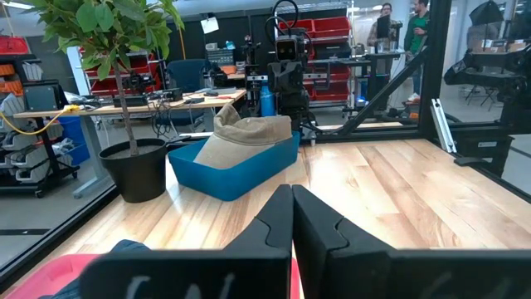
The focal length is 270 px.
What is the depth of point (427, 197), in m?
0.460
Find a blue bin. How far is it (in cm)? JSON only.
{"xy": [226, 183], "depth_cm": 48.0}
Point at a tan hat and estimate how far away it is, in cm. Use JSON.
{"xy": [242, 137], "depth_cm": 54.2}
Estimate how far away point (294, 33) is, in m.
0.637
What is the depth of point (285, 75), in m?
0.541
